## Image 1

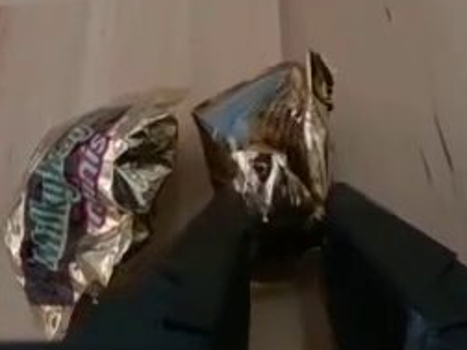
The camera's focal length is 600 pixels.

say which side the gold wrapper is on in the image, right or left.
Left
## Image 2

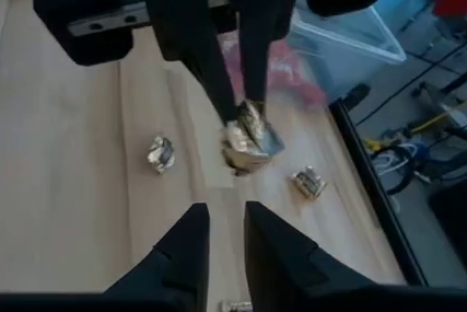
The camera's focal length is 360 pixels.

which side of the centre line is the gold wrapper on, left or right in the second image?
Right
